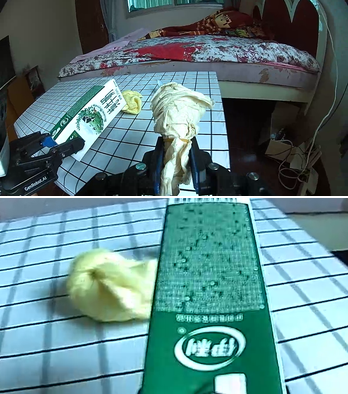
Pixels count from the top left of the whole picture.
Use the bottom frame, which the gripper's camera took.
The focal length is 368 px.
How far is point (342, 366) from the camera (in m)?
0.256
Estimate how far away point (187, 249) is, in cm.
13.2
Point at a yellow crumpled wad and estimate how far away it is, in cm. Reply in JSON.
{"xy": [108, 286], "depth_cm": 26.9}
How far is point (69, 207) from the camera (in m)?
0.556
